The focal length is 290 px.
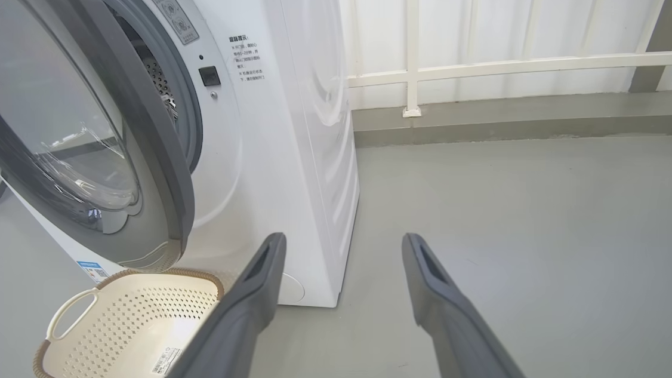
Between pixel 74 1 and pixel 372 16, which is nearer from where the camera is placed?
pixel 74 1

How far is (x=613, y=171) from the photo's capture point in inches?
31.92

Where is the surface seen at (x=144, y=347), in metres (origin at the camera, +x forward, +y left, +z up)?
(0.570, 0.388, -0.322)

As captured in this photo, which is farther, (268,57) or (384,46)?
(384,46)

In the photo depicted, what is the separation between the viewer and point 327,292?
53.4cm

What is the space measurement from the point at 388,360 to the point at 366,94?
986 millimetres

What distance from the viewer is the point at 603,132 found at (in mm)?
973

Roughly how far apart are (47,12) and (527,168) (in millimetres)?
1058

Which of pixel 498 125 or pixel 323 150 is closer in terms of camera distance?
pixel 323 150

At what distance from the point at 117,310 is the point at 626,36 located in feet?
5.360

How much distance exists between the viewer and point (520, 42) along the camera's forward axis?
100.9 cm

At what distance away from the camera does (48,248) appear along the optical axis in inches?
36.32

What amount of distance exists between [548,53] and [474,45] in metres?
0.253

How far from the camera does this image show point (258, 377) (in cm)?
48.6

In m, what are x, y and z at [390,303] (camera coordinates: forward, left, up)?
(0.576, -0.108, -0.227)

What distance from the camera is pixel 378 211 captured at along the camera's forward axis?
82.6 centimetres

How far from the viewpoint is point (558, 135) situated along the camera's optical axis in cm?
100.6

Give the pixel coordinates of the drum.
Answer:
(155,78)
